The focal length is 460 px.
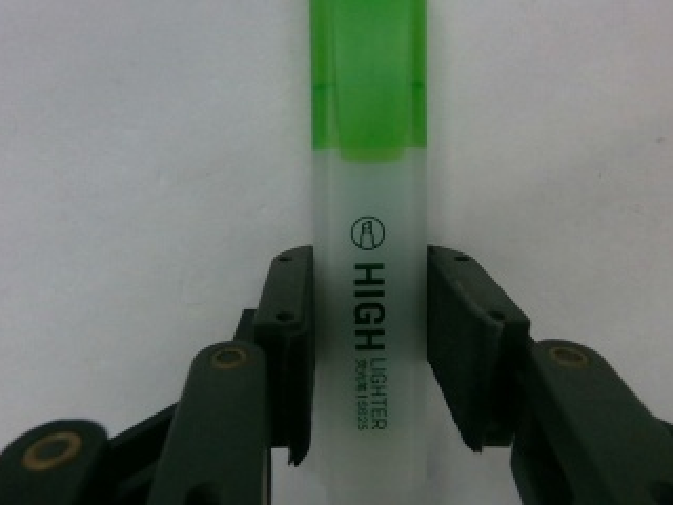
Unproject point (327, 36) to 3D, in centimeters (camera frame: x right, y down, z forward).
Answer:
(-0.2, -4.0, 8.5)

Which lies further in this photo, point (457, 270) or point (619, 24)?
point (619, 24)

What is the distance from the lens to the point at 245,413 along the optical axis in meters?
0.058

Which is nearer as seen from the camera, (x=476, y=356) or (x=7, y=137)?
(x=476, y=356)

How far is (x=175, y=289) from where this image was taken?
12.3 cm

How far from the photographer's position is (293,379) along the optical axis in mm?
74

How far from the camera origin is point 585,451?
52mm

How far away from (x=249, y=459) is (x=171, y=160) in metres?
0.088

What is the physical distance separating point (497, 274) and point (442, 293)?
0.039 meters

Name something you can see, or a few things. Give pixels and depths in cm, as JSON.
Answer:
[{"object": "highlighter", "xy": [371, 158], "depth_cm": 8.8}]

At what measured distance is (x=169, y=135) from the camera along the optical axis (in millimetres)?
117

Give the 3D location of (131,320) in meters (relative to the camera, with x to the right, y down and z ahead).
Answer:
(-0.056, 0.019, 0.124)

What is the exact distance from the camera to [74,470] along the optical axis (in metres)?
0.052

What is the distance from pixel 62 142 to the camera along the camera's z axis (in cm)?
11.7

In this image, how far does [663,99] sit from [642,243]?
0.118 feet

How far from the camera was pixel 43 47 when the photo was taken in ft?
0.372

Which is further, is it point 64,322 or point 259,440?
point 64,322

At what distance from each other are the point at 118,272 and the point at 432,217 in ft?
0.278
